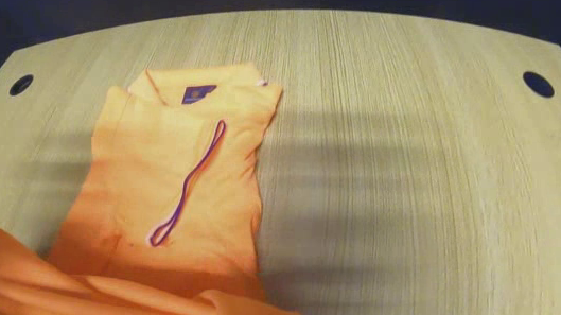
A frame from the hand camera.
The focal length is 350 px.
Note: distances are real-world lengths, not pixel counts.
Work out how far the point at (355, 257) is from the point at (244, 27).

0.414 m

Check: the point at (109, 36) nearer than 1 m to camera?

Yes

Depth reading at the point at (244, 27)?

0.498 m

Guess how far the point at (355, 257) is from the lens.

0.273 m

